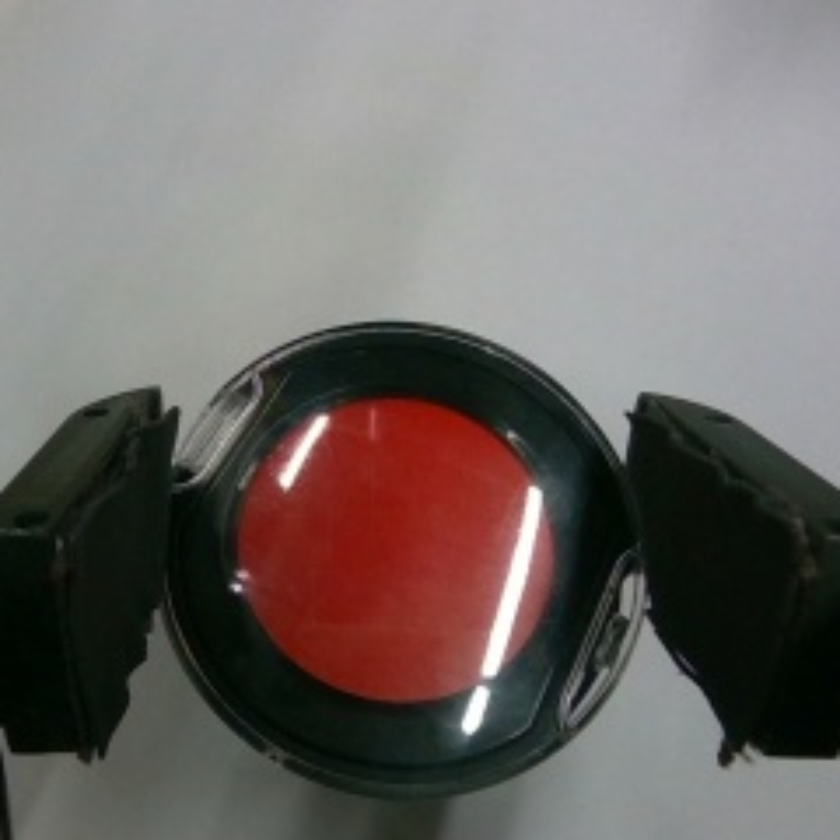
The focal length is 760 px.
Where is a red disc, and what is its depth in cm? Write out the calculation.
Location: (393, 533)
Endpoints: (239, 551), (551, 551)
Size in the image = 551 − 239 = 312 px
True size ≈ 3.5 cm
Distance = focal length × true size / size in the image = 760 × 3.5 / 312 = 8.5 cm
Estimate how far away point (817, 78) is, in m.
0.203
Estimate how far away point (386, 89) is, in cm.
20.1
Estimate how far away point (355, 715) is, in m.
0.077
